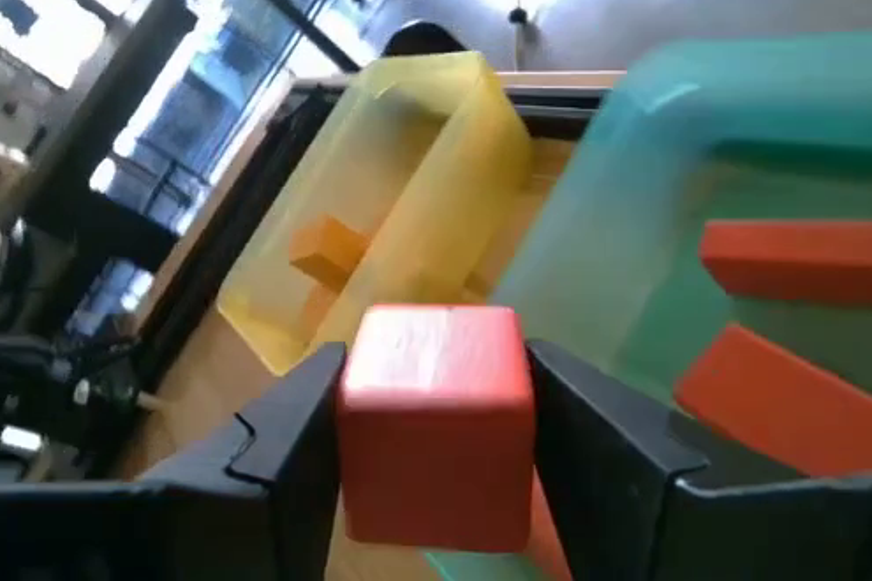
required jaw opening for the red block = 3 centimetres
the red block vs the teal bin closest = the red block
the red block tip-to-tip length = 4 centimetres
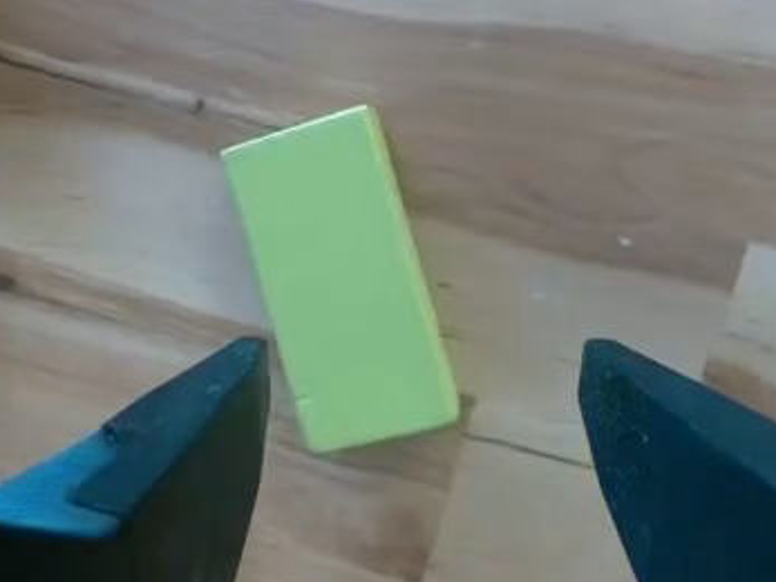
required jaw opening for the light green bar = 3 centimetres
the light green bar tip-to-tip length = 6 centimetres
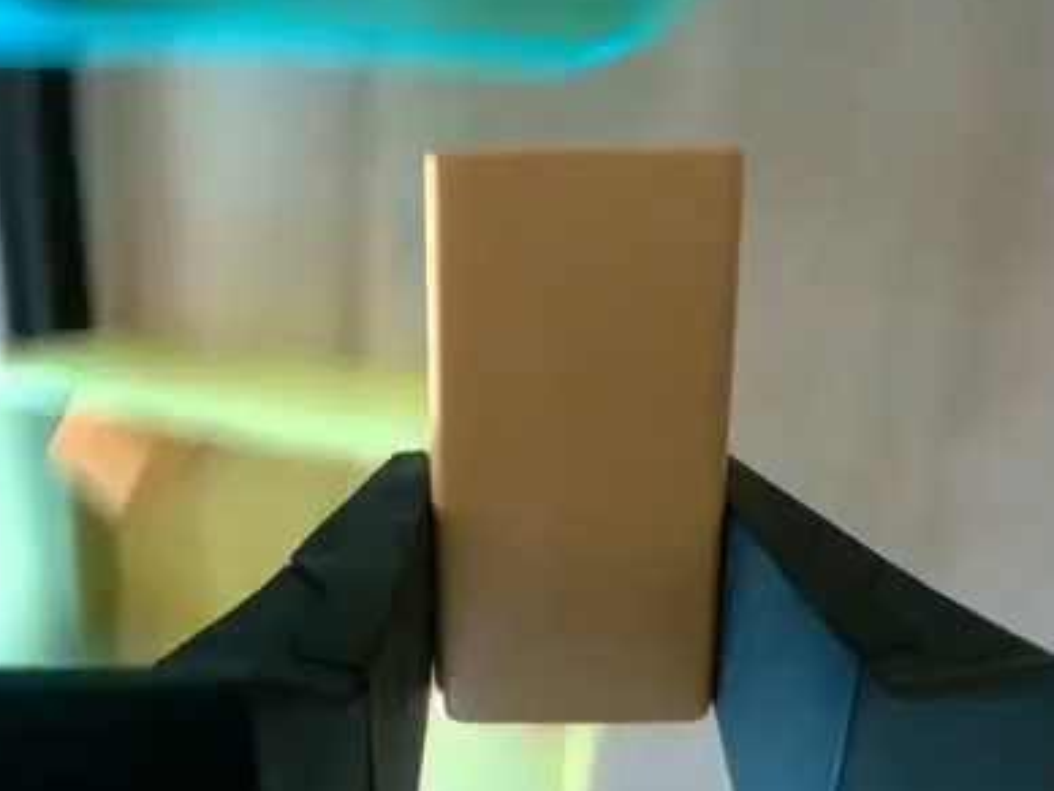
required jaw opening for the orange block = 3 centimetres
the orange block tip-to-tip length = 6 centimetres
